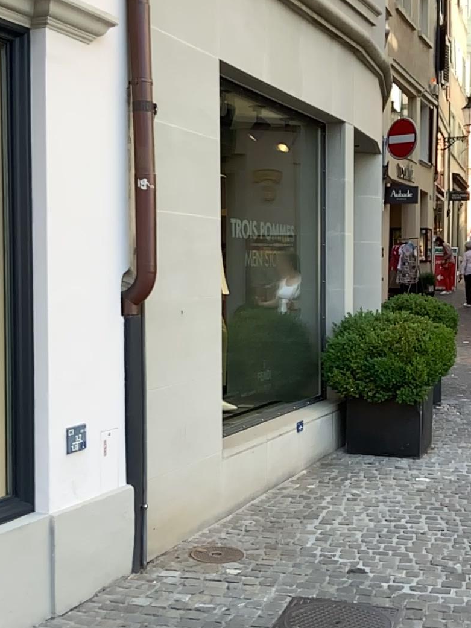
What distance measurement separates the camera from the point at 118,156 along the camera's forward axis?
4720 mm

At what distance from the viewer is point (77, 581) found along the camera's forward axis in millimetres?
4378

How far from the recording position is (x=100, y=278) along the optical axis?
15.1ft

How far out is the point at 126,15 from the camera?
184 inches

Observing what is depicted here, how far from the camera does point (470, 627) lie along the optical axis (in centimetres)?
403

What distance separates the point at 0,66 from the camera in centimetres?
422
